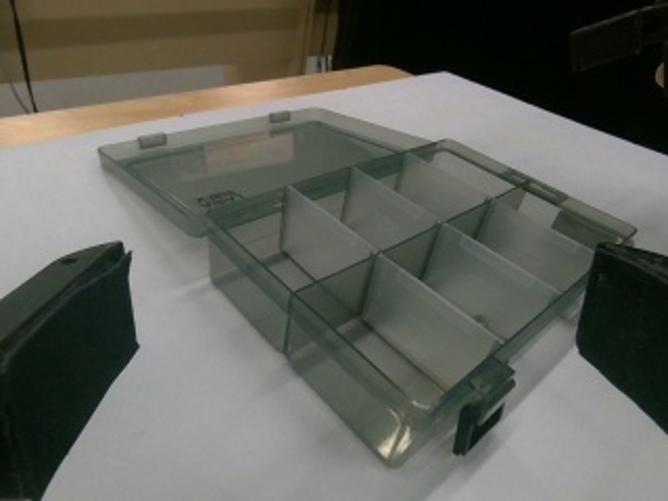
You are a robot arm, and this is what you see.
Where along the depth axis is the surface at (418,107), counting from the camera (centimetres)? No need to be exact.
49 centimetres

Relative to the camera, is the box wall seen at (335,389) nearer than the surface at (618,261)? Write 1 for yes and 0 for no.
0

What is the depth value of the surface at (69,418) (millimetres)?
67 millimetres

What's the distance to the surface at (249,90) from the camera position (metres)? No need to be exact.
0.52 metres

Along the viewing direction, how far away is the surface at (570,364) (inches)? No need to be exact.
9 inches

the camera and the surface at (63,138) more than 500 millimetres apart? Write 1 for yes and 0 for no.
0

